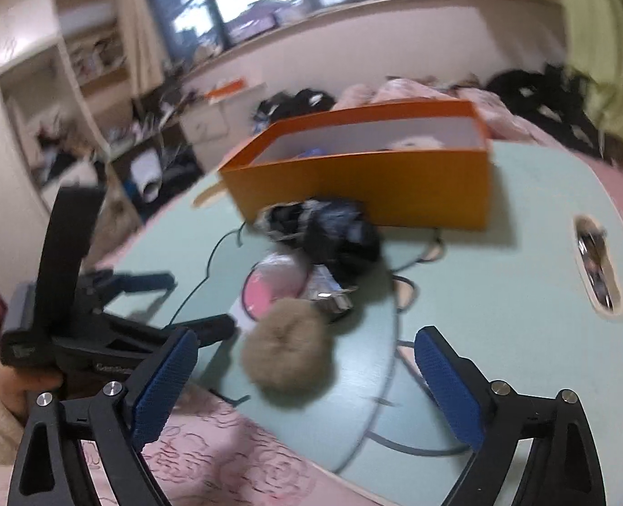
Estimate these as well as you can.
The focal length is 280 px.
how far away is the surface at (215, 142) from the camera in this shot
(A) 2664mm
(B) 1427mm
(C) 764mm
(B) 1427mm
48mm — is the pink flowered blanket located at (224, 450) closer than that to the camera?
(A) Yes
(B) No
(B) No
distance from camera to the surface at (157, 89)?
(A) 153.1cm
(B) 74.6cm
(A) 153.1cm
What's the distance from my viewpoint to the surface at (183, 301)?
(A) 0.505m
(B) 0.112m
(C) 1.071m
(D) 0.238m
(D) 0.238m
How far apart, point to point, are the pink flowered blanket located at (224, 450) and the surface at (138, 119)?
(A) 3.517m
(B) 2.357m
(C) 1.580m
(B) 2.357m
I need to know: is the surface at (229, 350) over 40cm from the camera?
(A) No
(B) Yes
(A) No
